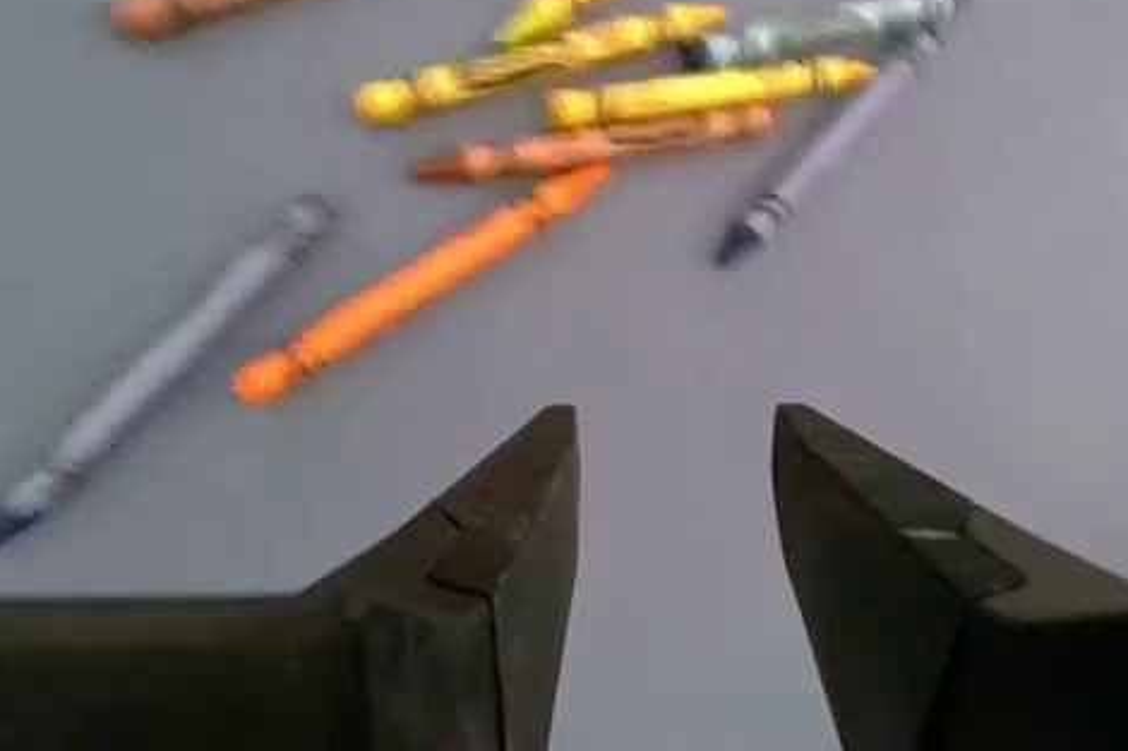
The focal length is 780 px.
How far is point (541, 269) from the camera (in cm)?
18.3
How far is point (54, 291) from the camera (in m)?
0.148
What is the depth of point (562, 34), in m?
0.177
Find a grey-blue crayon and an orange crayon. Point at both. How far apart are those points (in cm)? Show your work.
Grey-blue crayon: pixel (135, 392), depth ≈ 15.4 cm
Orange crayon: pixel (418, 281), depth ≈ 16.7 cm
Offset across the image ≈ 5.8 cm
Depth offset = 16.7 - 15.4 = 1.3 cm
Distance = sqrt(offset across the image^2 + depth offset^2) = sqrt(5.8^2 + 1.3^2) = 5.9 cm
